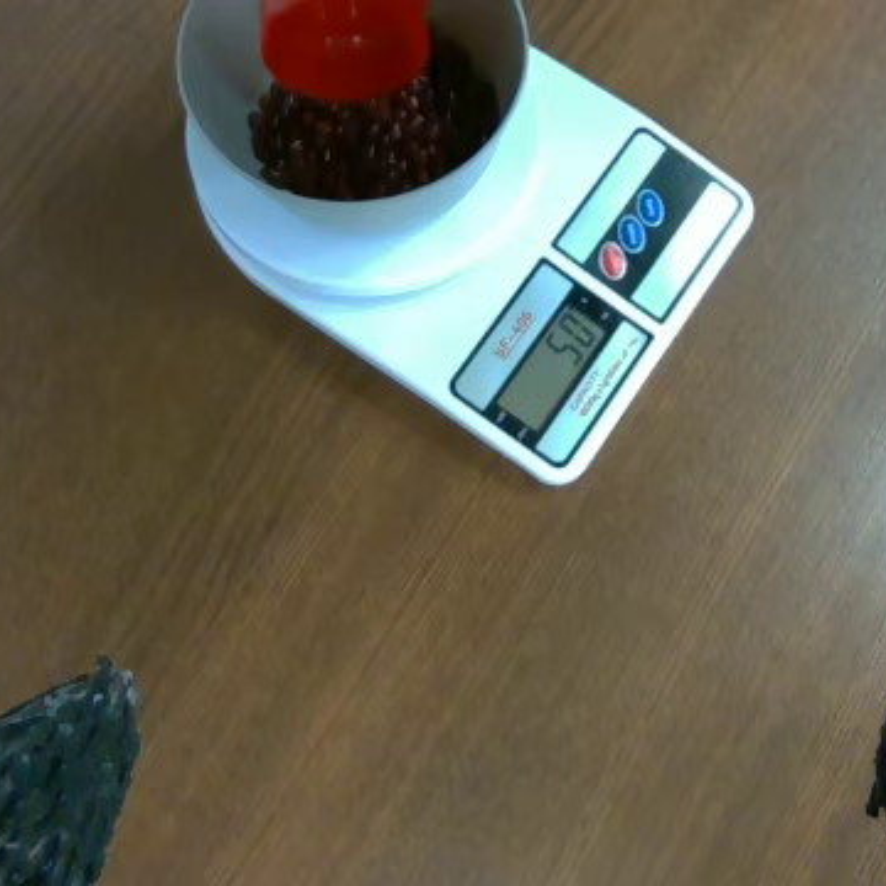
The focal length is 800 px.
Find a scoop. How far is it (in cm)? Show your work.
Position in the image: (348, 47)
Edge pixels: (262, 50), (429, 50)
Size in pixels = 429 − 262 = 167 px
Actual size ≈ 5.6 cm
Distance = focal length × actual size / size in pixels = 800 × 5.6 / 167 = 26.8 cm
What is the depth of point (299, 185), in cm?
30.2
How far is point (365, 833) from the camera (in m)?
0.298
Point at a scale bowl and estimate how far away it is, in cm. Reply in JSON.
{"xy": [220, 70], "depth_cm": 28.9}
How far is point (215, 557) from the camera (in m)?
0.319
